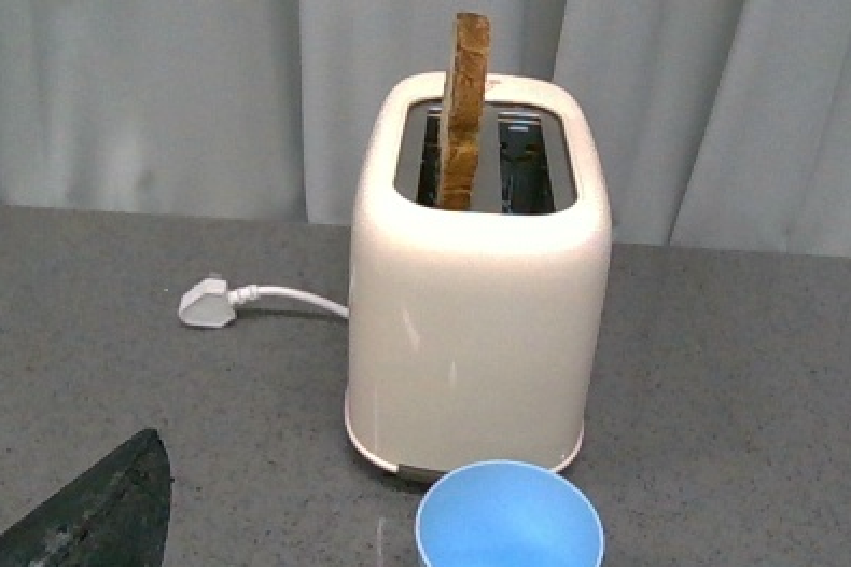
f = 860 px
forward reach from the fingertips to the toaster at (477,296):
274 millimetres
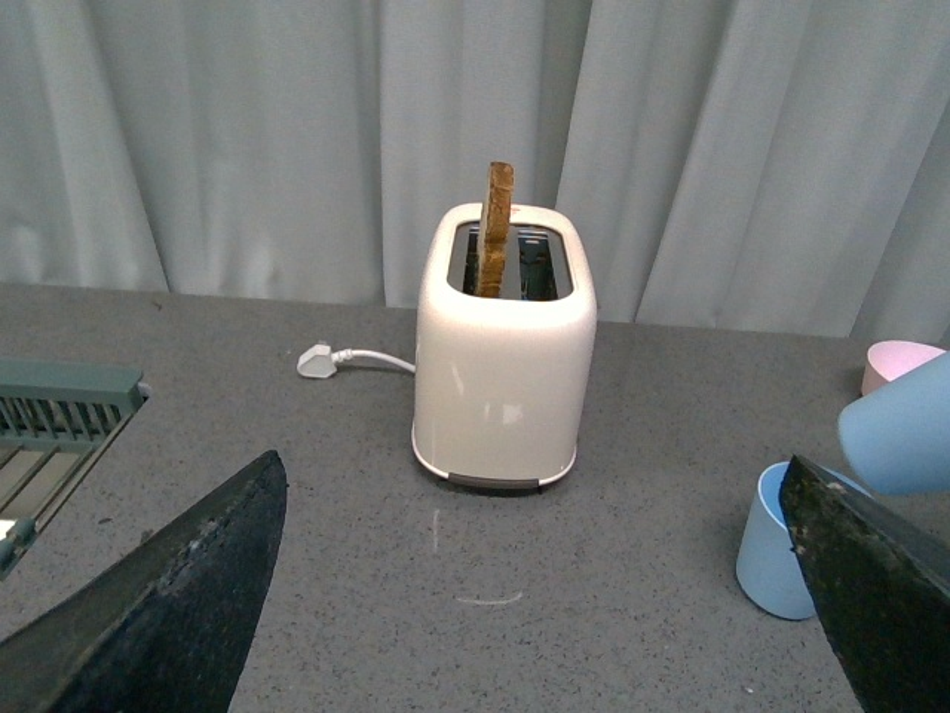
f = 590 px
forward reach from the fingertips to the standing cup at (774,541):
187 millimetres
